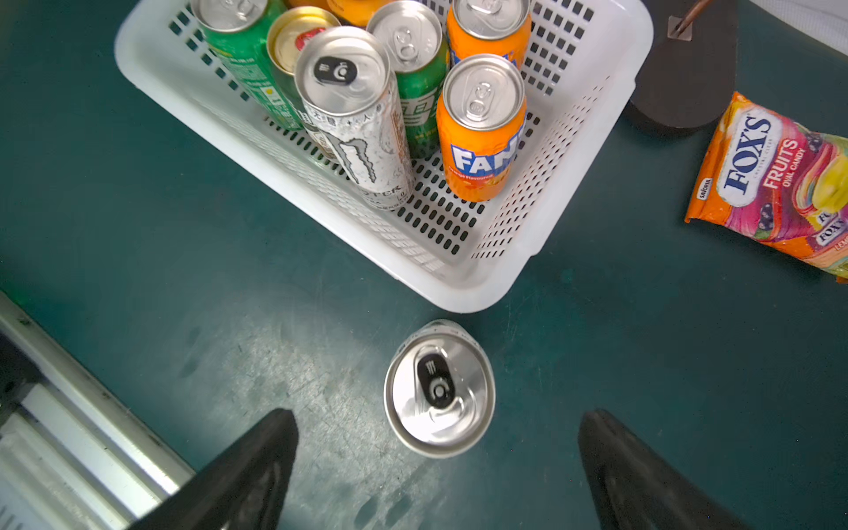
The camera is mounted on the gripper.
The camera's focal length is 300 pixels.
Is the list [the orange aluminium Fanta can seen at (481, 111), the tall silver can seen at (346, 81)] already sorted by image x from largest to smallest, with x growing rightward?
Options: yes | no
yes
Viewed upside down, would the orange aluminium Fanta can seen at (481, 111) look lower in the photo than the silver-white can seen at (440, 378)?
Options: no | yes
yes
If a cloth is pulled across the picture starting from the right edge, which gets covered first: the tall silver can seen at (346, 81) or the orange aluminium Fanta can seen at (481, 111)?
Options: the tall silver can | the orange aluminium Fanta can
the orange aluminium Fanta can
